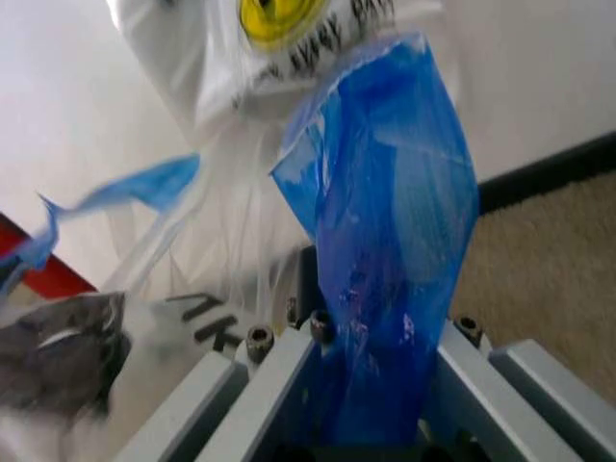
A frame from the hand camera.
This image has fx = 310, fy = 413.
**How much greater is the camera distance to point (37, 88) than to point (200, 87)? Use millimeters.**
107

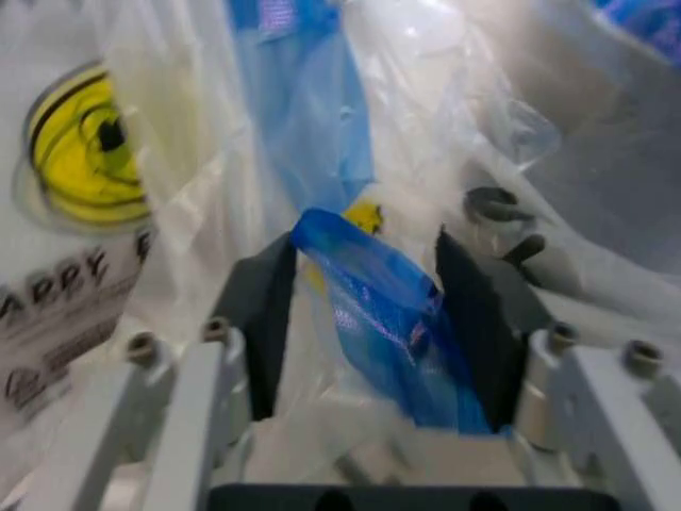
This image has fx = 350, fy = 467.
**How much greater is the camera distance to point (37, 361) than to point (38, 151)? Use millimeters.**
50

